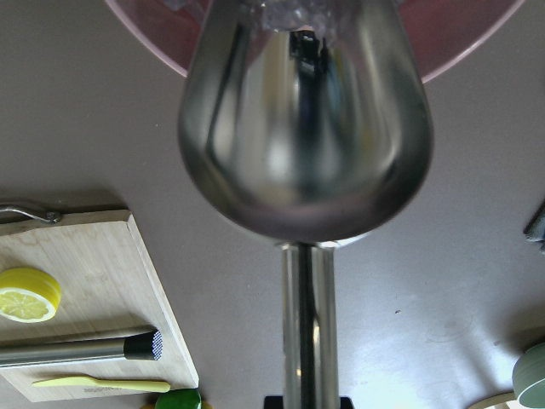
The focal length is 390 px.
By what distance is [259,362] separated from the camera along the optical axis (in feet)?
1.803

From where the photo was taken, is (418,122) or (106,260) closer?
(418,122)

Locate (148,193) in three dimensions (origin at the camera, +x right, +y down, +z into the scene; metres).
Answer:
(-0.109, -0.008, 0.344)

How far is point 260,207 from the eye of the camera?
10.1 cm

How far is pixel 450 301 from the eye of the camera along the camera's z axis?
48.2cm

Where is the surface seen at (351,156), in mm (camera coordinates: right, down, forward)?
(20, -12, 104)

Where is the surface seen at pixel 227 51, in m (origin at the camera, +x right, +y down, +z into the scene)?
(-0.013, -0.041, 0.108)

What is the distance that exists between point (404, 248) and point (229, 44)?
351 mm

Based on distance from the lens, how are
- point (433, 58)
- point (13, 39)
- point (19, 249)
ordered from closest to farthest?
point (433, 58) → point (13, 39) → point (19, 249)

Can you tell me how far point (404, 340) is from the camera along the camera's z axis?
0.537m

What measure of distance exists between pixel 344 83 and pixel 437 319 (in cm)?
48.2

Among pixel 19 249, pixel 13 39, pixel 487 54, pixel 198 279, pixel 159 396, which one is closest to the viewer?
pixel 13 39

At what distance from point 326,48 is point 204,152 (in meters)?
0.042

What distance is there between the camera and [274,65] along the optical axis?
102mm

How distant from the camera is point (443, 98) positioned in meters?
0.301

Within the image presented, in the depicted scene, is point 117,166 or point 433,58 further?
point 117,166

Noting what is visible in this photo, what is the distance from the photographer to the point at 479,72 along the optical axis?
289 mm

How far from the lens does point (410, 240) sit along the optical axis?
1.327 feet

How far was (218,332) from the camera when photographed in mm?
495

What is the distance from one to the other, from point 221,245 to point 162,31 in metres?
0.247

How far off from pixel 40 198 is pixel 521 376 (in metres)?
0.638

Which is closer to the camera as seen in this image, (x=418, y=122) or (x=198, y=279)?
(x=418, y=122)

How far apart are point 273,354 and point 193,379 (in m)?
0.117
